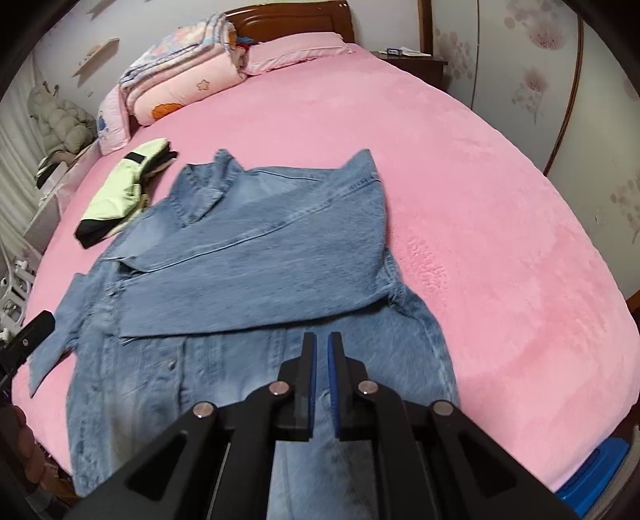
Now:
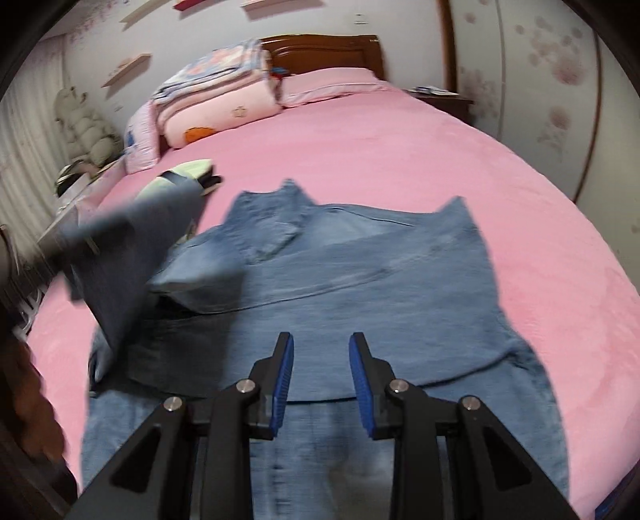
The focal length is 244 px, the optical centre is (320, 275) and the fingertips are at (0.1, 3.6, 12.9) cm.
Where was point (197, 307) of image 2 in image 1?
[143, 267]
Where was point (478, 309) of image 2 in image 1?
[358, 255]
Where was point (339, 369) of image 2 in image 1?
[231, 305]
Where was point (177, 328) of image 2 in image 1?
[128, 285]
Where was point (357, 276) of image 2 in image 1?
[260, 229]
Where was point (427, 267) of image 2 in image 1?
[317, 217]
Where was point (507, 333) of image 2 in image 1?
[387, 280]
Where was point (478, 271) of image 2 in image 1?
[364, 219]
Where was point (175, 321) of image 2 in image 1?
[127, 280]
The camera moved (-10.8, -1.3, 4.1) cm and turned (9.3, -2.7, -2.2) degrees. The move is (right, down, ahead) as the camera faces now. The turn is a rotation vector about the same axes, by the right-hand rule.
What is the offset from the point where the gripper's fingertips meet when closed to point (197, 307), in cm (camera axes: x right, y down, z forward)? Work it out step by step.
Match in image 1: (143, 267)
Lens distortion: too large to triangulate
Depth ≈ 28.1 cm
Right of the camera ≈ -15.7 cm
Down from the camera ≈ 4.0 cm
From the fingertips = (right, down, depth) - fingertips = (-15.7, 4.0, 28.1) - (0.1, 3.6, 12.9) = (-15.8, 0.4, 15.2) cm
Would the fingertips close on that exact spot? no
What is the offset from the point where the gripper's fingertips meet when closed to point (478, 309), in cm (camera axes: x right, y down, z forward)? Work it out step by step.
Match in image 1: (358, 255)
Lens distortion: too large to triangulate
Depth ≈ 21.0 cm
Right of the camera ≈ 16.0 cm
Down from the camera ≈ 3.4 cm
From the fingertips = (right, down, depth) - fingertips = (16.0, 3.4, 21.0) - (0.1, 3.6, 12.9) = (15.9, -0.2, 8.1) cm
Would the fingertips close on that exact spot? no
